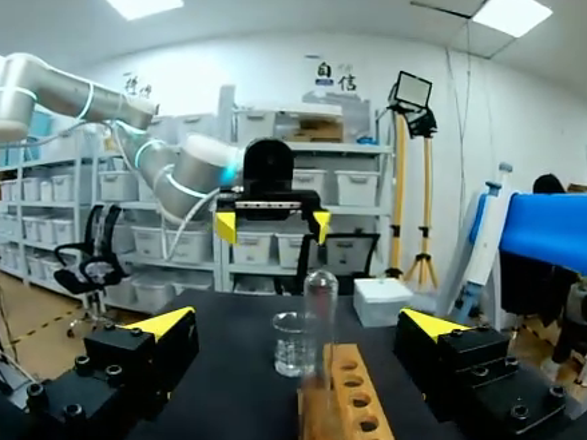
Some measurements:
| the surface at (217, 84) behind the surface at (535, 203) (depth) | 6.9 feet |
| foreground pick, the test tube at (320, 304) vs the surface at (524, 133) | The test tube at (320, 304) |
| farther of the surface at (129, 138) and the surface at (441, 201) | The surface at (441, 201) |
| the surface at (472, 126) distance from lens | 7.3 feet |
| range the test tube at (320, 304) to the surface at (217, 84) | 8.6 feet |
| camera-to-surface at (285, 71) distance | 7.5 feet |
